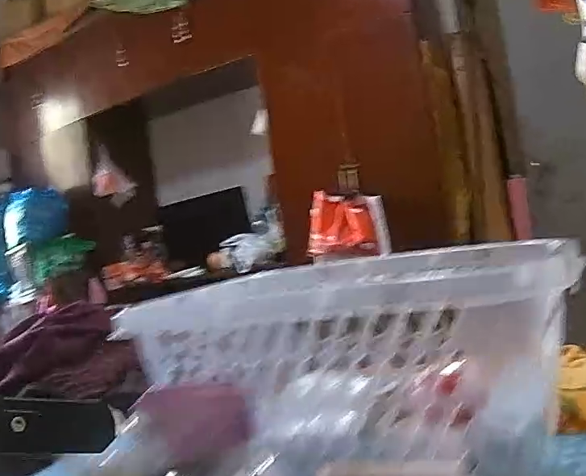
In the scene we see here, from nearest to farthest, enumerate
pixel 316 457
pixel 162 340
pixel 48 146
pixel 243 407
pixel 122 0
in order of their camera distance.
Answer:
pixel 243 407 < pixel 316 457 < pixel 162 340 < pixel 122 0 < pixel 48 146

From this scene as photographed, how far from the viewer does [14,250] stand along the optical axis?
316.5 centimetres

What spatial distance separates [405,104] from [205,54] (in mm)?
1067

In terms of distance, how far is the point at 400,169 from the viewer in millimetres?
2551

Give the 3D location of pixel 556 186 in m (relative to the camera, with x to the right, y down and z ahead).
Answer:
(1.173, -0.270, 2.538)

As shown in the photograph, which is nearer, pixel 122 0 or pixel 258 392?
pixel 258 392

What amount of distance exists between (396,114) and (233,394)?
2.413 meters

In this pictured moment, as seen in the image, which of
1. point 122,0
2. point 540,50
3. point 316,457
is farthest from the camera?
point 122,0

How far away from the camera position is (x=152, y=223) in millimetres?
3663

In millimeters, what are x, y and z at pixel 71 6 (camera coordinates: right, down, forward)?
(-1383, -1492, 3396)

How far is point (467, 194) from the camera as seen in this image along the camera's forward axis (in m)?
2.676

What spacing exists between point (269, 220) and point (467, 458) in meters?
2.811

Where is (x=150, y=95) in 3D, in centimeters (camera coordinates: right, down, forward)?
(-80.0, -81.8, 326.4)

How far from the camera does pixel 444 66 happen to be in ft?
8.786

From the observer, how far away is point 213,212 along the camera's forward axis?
3.324 m

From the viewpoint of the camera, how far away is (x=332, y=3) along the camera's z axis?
2622 mm

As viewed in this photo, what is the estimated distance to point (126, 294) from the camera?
3.276 meters

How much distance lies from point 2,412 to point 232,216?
3.096m

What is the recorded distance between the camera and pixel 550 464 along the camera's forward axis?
318 millimetres

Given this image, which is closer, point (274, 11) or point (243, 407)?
point (243, 407)

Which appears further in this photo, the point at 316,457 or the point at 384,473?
the point at 316,457

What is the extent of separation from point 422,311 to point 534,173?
255.2 cm

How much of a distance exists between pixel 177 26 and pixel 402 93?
1281 mm
